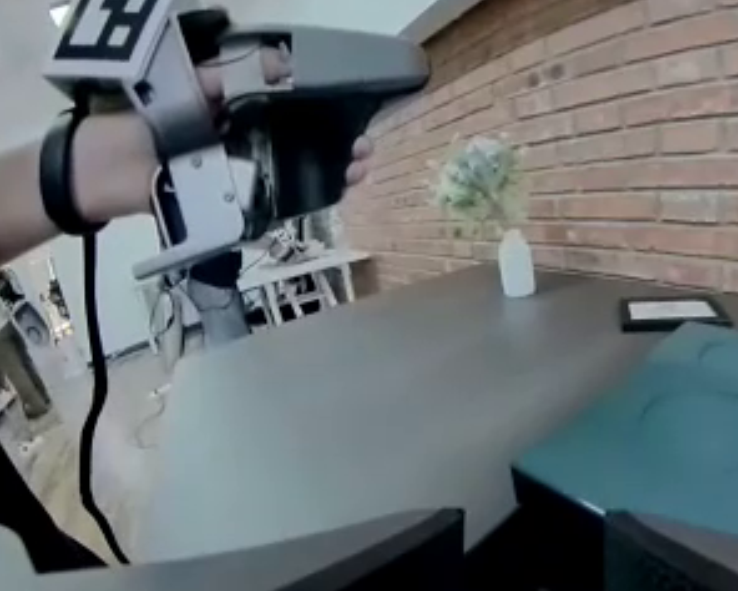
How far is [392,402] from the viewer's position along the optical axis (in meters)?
0.413

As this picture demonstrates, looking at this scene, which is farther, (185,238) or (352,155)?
(352,155)

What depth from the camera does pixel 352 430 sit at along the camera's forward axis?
0.383m

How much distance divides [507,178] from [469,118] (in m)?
0.405

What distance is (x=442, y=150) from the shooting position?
1122 mm

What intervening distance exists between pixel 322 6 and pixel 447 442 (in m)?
1.709

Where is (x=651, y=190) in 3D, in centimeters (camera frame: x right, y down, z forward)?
(47.4, -20.1, 51.8)

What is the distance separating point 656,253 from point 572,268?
221mm

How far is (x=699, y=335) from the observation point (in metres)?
0.222

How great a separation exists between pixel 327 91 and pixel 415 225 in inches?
49.30

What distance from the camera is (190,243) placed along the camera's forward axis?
187mm

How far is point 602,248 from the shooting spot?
0.654 m

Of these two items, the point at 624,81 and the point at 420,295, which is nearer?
the point at 624,81

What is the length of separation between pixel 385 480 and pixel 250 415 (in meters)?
0.241

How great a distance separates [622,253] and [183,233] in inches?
27.88

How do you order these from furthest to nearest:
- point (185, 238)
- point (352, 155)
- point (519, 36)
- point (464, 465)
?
point (519, 36) → point (464, 465) → point (352, 155) → point (185, 238)

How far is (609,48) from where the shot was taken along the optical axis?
525 mm

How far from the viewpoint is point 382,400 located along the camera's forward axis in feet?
1.401

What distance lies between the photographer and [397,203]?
1506 millimetres

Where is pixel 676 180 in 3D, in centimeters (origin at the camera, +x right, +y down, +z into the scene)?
(48.7, -21.1, 46.8)

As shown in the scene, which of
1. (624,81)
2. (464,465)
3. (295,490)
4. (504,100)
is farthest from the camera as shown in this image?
(504,100)

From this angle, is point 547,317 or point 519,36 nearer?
point 547,317

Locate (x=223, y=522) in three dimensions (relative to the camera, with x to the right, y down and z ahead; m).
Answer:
(-0.134, 0.181, 0.301)
